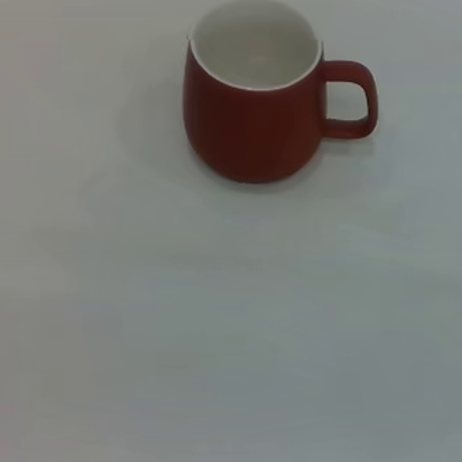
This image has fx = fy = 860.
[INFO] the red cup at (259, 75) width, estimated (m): 0.103
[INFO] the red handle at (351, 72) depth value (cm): 55.4
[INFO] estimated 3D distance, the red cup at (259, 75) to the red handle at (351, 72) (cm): 6.6
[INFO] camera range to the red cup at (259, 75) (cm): 58.0
